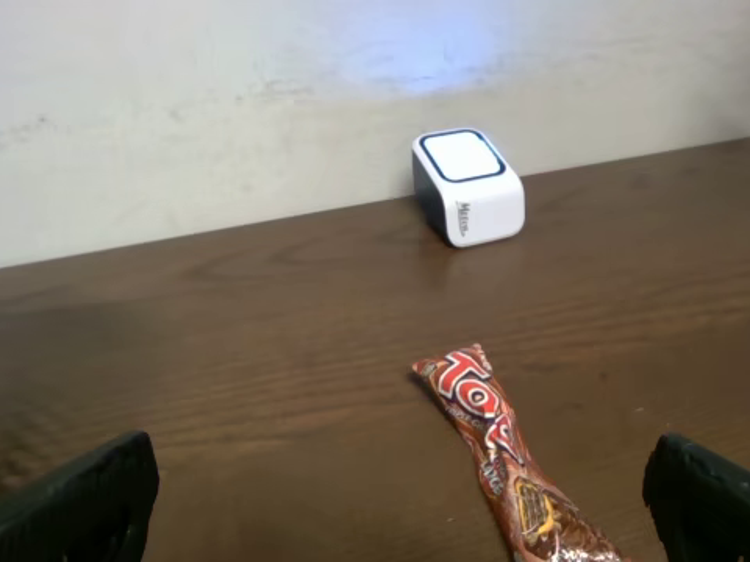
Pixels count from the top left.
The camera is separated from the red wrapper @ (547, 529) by 23.4 cm.
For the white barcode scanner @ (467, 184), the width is 10.5 cm.
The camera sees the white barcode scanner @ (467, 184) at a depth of 49.6 cm.
